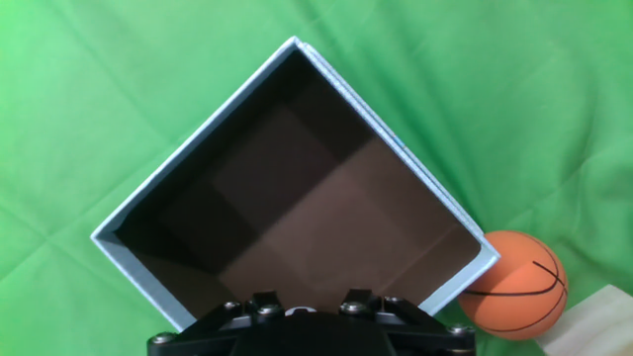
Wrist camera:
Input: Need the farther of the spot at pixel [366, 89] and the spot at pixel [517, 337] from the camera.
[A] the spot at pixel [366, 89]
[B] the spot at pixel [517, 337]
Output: A
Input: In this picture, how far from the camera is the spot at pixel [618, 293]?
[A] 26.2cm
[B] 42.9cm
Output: A
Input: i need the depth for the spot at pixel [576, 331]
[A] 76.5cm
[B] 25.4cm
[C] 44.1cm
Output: B
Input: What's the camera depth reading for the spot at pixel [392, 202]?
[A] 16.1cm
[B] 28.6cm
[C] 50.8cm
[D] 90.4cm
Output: B
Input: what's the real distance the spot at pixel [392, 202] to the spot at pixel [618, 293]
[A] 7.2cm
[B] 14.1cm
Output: B
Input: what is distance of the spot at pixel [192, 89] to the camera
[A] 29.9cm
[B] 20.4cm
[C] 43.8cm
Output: A
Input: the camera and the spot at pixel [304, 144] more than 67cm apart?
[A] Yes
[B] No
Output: B
